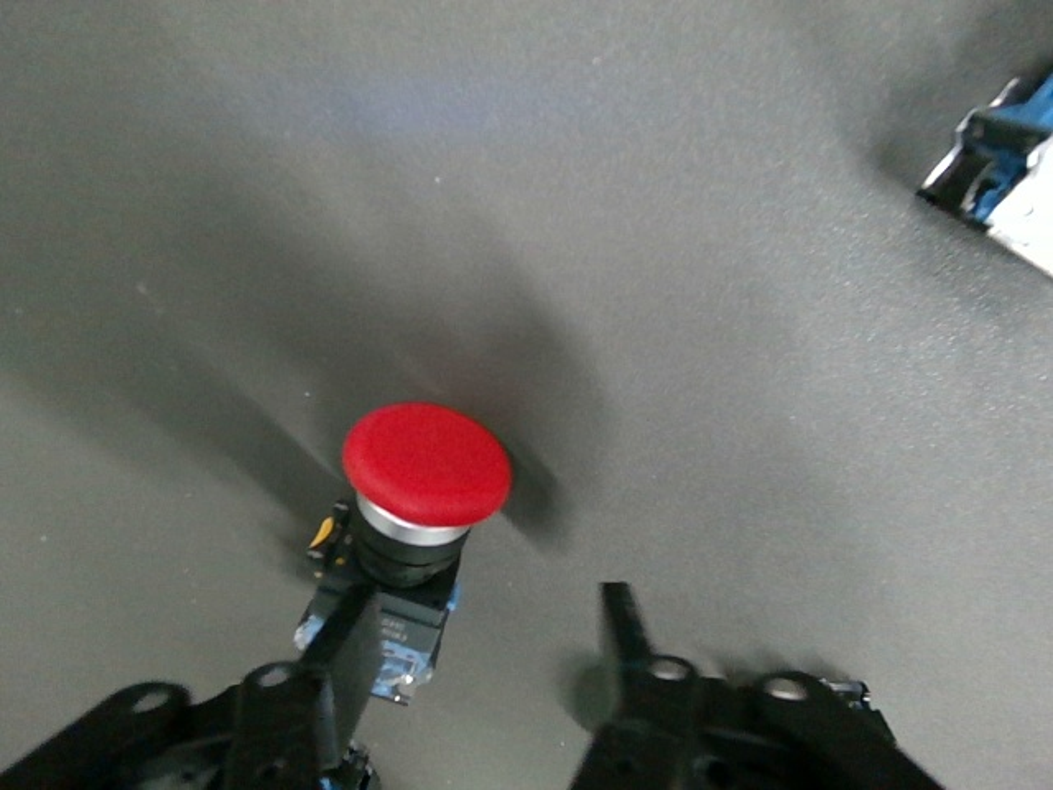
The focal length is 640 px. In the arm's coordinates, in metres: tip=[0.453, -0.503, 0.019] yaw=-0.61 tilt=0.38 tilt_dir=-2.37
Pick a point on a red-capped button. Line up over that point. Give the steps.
Red-capped button: pixel (412, 519)
Going straight down, the gripper lands at: (502, 575)
Error right in the image ~ -0.014 m
Error up in the image ~ 0.046 m
Image right, in the arm's axes = (cos(yaw), sin(yaw)) = (cos(-0.61), sin(-0.61)) = (0.820, -0.573)
Image up, in the arm's axes = (-sin(yaw), cos(yaw)) = (0.573, 0.820)
Move = error right * image right + error up * image up = -0.014 * (0.820, -0.573) + 0.046 * (0.573, 0.820) = (0.015, 0.046) m
New position = tip + move = (0.453, -0.503) + (0.015, 0.046) = (0.468, -0.457) m
Length of the move = sqrt(0.015**2 + 0.046**2) = 0.048 m
Lined up before moving (within 0.02 m)? 0.048 >= 0.02, so no
